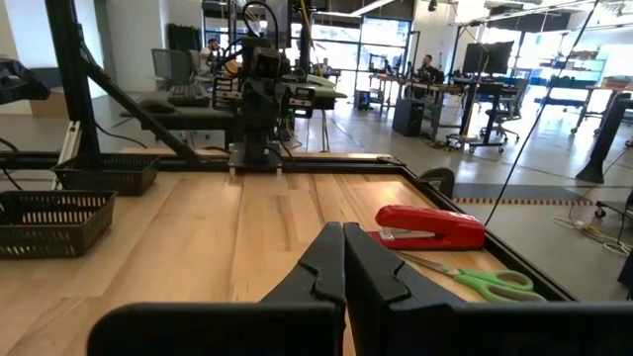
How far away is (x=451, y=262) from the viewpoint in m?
0.463

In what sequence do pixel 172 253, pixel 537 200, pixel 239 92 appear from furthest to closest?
pixel 537 200, pixel 239 92, pixel 172 253

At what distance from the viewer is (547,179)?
343.8cm

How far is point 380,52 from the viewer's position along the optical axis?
16.424ft

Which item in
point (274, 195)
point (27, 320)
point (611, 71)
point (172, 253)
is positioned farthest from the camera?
point (611, 71)

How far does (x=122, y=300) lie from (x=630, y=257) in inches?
98.59

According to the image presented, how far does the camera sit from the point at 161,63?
12.901 ft

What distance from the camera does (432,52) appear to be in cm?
493.1

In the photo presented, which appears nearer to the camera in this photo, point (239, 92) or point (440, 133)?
point (239, 92)

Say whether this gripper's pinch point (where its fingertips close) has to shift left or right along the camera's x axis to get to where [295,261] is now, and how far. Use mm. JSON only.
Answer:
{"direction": "left", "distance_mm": 36}

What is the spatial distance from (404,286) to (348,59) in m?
5.335

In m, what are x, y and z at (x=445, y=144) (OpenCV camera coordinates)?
(1.776, -0.478, 4.326)

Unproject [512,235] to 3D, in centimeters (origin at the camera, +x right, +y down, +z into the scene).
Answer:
(144.7, 40.5, 232.1)

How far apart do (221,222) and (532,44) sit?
18.099 feet

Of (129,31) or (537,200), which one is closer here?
(537,200)

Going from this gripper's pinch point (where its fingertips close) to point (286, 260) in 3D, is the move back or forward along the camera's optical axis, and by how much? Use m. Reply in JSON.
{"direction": "forward", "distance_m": 0.332}

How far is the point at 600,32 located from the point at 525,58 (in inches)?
36.33

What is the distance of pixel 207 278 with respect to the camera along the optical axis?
1.294 feet

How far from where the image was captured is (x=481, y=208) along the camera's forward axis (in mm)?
2615

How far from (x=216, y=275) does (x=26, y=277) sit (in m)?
0.217

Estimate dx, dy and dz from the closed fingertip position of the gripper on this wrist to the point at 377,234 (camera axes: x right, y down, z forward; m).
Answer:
(0.087, 0.066, 0.389)

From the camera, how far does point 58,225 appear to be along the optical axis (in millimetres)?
386

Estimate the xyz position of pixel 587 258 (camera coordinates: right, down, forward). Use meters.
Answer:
(1.787, 0.511, 2.074)

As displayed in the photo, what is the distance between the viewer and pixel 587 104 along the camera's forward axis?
4216 mm

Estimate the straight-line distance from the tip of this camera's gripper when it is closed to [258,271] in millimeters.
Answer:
333

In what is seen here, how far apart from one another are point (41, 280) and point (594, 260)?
2.762 metres

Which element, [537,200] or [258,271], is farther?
[537,200]
